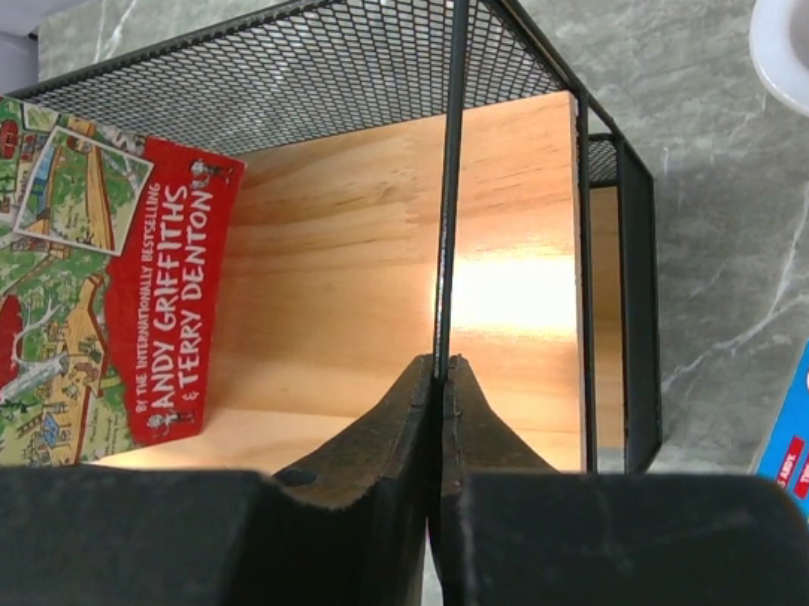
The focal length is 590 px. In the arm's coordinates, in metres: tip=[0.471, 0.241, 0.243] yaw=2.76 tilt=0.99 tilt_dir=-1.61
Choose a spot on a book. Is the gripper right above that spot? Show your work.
Book: pixel (99, 221)
Going straight down, the gripper lands at: (525, 357)
Gap right in the image ≈ -0.140 m
Gap up in the image ≈ 0.049 m
Image right, in the arm's axes = (cos(yaw), sin(yaw)) = (cos(2.76), sin(2.76)) = (-0.928, 0.372)
Image up, in the arm's axes = (-sin(yaw), cos(yaw)) = (-0.372, -0.928)
Move = gap right × image right + gap up × image up = -0.140 × (-0.928, 0.372) + 0.049 × (-0.372, -0.928) = (0.112, -0.098) m
New position = tip + move = (0.471, 0.241) + (0.112, -0.098) = (0.583, 0.143) m
Distance to move = √(0.112² + (-0.098)²) = 0.149 m
Lined up (within 0.02 m)? 0.149 ≥ 0.02, so no
